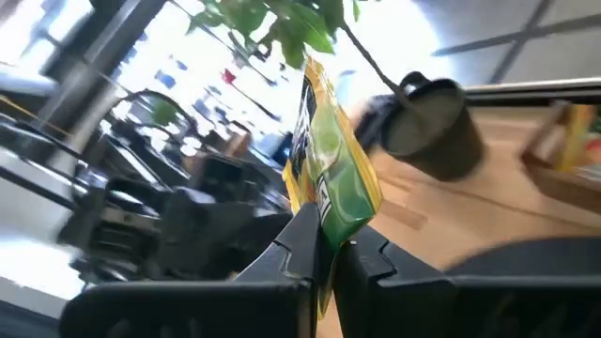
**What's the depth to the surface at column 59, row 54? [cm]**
around 301.7 cm

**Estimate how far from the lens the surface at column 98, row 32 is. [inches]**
around 120.3 in

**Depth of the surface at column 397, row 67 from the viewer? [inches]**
around 97.1 in

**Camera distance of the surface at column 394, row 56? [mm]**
around 2604 mm

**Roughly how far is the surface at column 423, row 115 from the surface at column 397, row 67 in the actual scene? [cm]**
around 228.7 cm

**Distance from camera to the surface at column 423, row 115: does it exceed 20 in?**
nope

